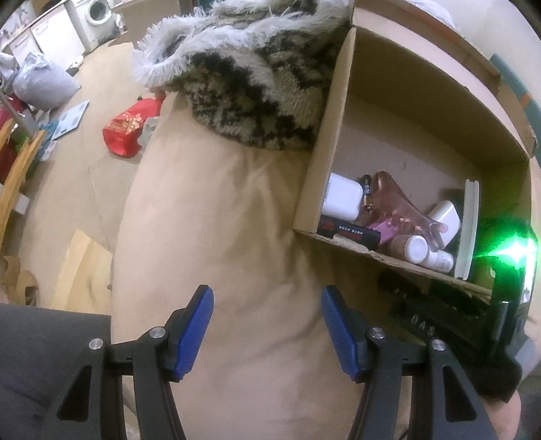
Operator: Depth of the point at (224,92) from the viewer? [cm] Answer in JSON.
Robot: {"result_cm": 21.7}
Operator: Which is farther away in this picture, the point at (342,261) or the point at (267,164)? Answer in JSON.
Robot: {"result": "point at (267,164)"}
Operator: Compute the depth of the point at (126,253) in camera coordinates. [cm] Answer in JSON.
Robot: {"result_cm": 19.4}
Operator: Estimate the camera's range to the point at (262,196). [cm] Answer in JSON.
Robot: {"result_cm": 22.3}
